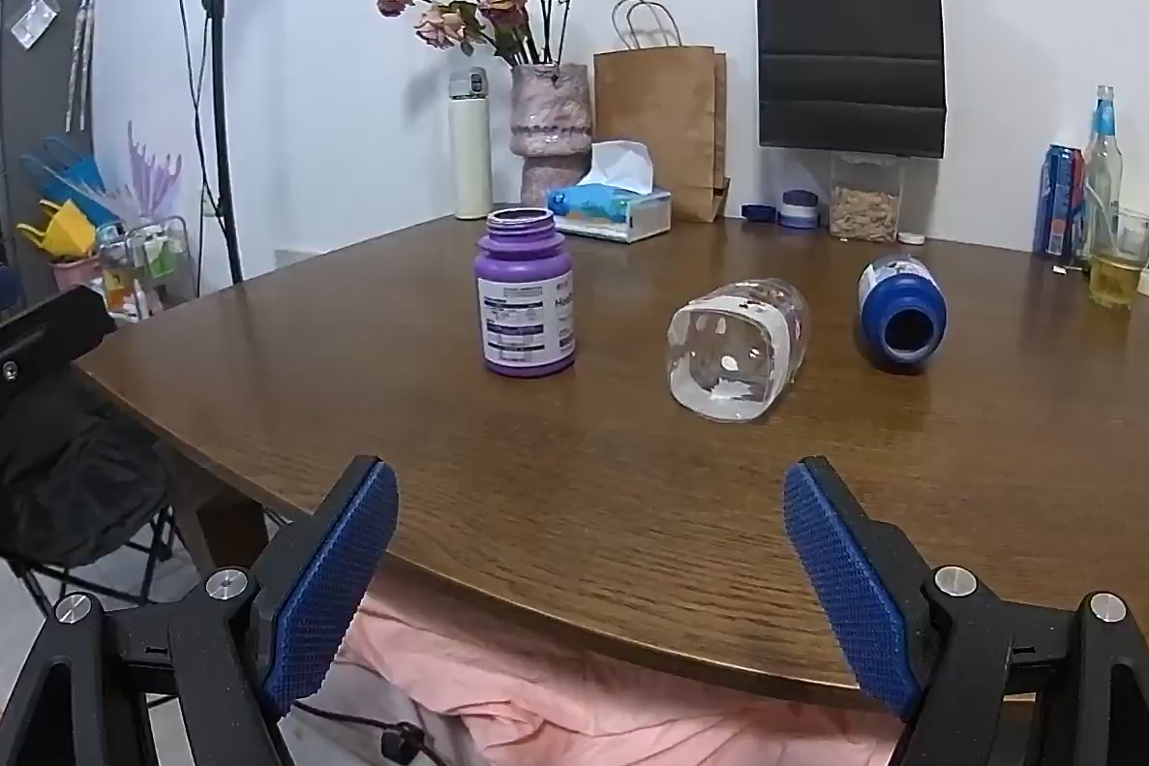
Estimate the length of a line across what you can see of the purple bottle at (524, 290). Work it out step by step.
Actual size: about 6.0 cm
Endpoints: (475, 293), (572, 288)
Size in the image = sqrt((572 - 475)^2 + (293 - 288)^2) = 97 px
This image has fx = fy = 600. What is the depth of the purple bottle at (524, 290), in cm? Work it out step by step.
Depth = focal length * actual size / size in the image = 600 * 6.0 / 97 = 37.1 cm
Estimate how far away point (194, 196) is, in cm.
158.4
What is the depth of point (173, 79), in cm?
150.8
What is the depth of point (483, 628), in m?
0.29
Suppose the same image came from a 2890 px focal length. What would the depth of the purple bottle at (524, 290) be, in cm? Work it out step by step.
Depth = focal length * actual size / size in the image = 2890 * 6.0 / 97 = 178.8 cm
